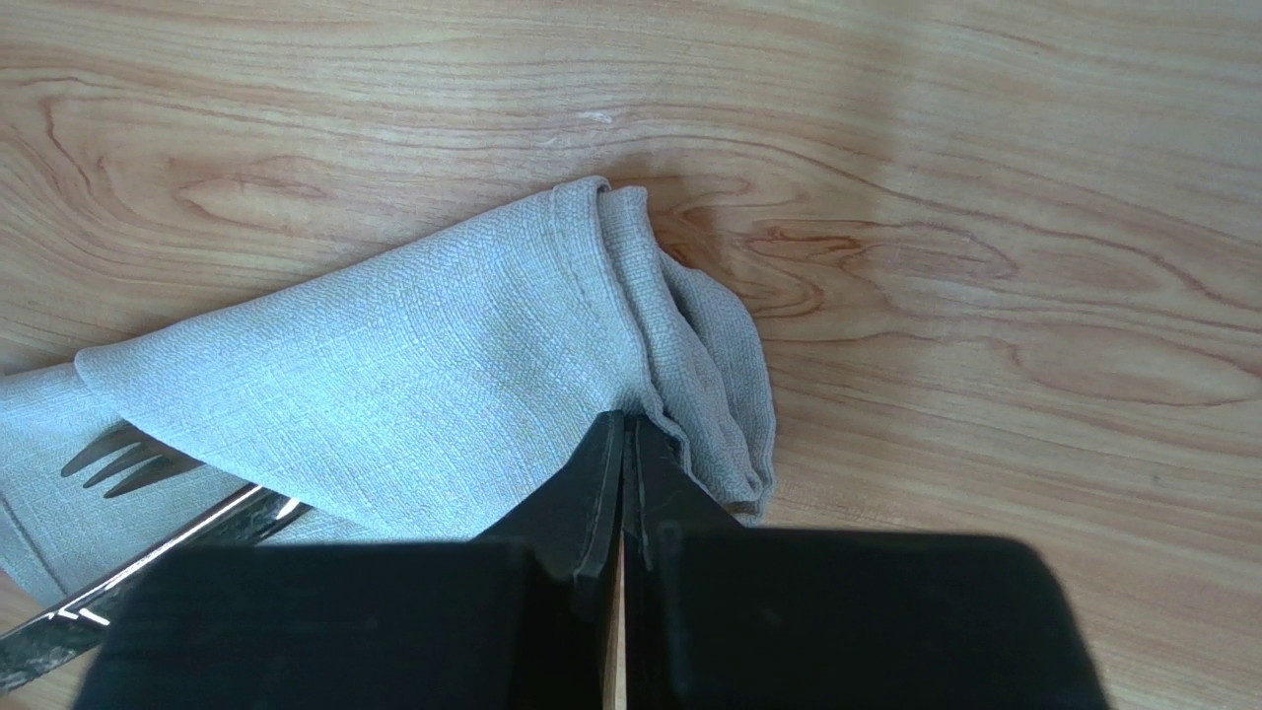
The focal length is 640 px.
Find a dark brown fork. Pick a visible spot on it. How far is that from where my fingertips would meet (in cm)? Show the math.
Where the fingertips would meet: pixel (620, 426), depth ~ 14.9 cm
Dark brown fork: pixel (129, 435), depth ~ 20.7 cm
Ahead = object depth - fingertip depth = 20.7 - 14.9 = 5.8 cm
Right of the fingertips ~ -16.2 cm
Down from the fingertips ~ 1.0 cm
Total distance = sqrt(ahead**2 + right**2 + down**2) = sqrt(5.8**2 + (-16.2)**2 + 1.0**2) = 17.2 cm
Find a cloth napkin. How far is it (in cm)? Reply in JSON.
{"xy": [391, 390], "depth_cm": 17.0}
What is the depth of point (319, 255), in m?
0.17
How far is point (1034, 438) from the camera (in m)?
0.14
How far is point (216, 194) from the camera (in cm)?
17.1
